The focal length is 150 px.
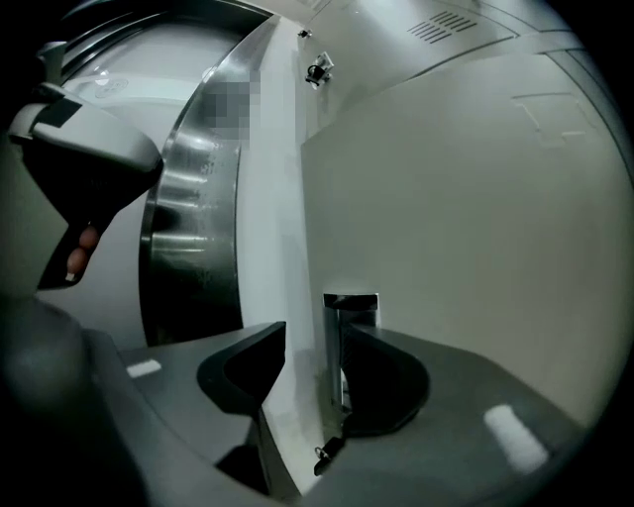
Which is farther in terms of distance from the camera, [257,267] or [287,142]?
[287,142]

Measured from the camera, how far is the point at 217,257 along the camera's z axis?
4.61 inches

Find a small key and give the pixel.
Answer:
[331, 451]

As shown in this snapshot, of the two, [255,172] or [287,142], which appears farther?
[287,142]

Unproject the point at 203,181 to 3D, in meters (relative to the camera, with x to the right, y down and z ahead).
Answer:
(-0.107, -0.066, 0.115)

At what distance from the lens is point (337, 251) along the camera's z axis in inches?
6.16

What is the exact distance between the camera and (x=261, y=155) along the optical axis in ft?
0.538

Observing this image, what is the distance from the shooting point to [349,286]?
0.144 meters

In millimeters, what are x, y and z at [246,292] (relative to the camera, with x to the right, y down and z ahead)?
(-65, 39, 130)

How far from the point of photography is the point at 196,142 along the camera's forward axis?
111 millimetres

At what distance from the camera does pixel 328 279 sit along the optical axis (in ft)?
0.537

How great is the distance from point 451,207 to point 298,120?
0.270 metres

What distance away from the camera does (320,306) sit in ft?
0.554

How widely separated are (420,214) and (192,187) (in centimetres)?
19.3

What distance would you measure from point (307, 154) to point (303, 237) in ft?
0.402

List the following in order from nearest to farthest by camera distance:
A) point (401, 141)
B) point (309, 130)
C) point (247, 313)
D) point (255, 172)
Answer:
point (401, 141), point (247, 313), point (255, 172), point (309, 130)

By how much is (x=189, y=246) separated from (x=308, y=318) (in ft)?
0.474

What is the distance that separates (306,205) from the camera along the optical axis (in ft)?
0.635
